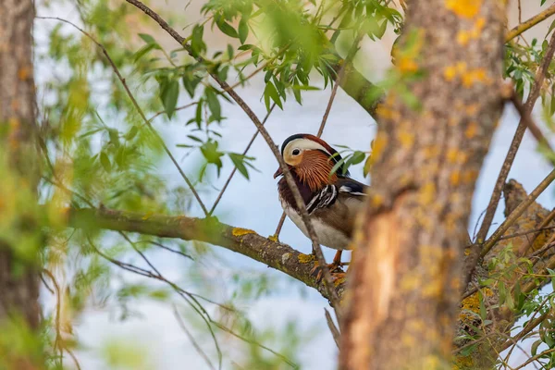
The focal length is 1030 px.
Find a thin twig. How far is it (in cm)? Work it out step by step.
Pixel: (328, 107)
Endpoints: (275, 237), (360, 33)
Size in the image = √((360 - 275)² + (237 - 33)²) = 221 px
Physical size ≈ 38.2 cm
Distance = focal length × physical size / size in the image = 1030 × 38.2 / 221 = 178.0 cm
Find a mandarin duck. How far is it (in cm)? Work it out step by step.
Pixel: (321, 191)
Endpoints: (296, 134), (343, 264)
Size in the image = √((343 - 296)² + (264 - 134)²) = 138 px
Physical size ≈ 28.5 cm
Distance = focal length × physical size / size in the image = 1030 × 28.5 / 138 = 212.7 cm
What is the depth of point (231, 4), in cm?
155.4
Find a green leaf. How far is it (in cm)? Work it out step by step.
Pixel: (169, 96)
Endpoints: (168, 117), (171, 80)
Size in the image = √((171 - 168)² + (117 - 80)²) = 37 px
Physical size ≈ 5.2 cm
Distance = focal length × physical size / size in the image = 1030 × 5.2 / 37 = 144.8 cm
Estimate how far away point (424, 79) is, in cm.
128.5
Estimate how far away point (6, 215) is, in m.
1.275
